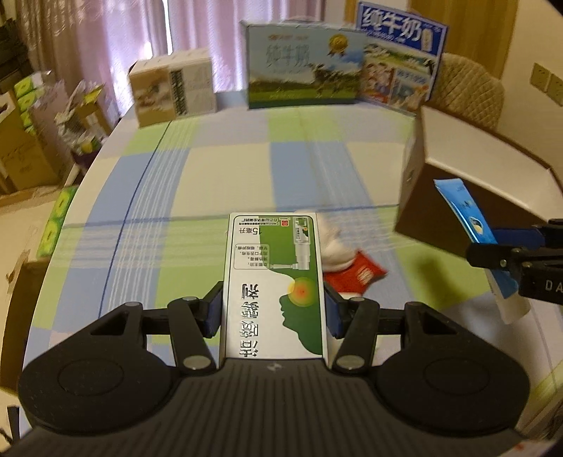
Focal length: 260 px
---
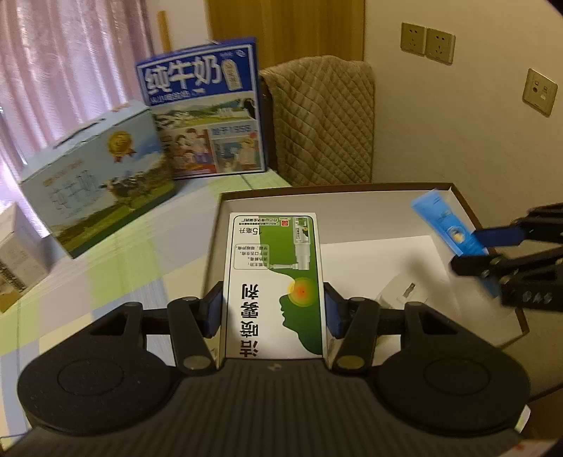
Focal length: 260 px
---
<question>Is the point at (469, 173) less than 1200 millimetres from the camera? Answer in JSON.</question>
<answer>{"estimate": true}</answer>
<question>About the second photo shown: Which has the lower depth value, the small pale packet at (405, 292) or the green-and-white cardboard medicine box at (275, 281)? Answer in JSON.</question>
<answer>{"estimate": "green-and-white cardboard medicine box"}</answer>
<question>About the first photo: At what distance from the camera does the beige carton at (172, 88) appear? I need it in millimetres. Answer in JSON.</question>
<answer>{"estimate_mm": 468}</answer>
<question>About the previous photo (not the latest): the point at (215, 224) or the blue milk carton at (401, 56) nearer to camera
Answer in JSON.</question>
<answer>{"estimate": "point at (215, 224)"}</answer>
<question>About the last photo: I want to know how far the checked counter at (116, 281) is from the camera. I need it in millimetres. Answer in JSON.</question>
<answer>{"estimate_mm": 385}</answer>
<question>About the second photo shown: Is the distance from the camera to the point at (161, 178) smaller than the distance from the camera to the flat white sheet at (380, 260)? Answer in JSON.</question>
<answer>{"estimate": false}</answer>
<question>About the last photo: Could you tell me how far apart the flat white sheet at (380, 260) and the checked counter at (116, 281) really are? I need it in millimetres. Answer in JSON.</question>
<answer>{"estimate_mm": 439}</answer>
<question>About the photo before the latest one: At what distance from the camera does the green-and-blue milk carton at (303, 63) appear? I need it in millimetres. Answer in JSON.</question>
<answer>{"estimate_mm": 496}</answer>
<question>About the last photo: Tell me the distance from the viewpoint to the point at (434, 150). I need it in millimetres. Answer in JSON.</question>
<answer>{"estimate_mm": 666}</answer>
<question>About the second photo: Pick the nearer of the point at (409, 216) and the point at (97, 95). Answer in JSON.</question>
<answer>{"estimate": "point at (409, 216)"}</answer>
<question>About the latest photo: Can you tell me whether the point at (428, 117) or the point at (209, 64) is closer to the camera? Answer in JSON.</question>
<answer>{"estimate": "point at (209, 64)"}</answer>
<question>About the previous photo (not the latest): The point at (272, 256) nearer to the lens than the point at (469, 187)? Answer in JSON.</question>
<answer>{"estimate": true}</answer>
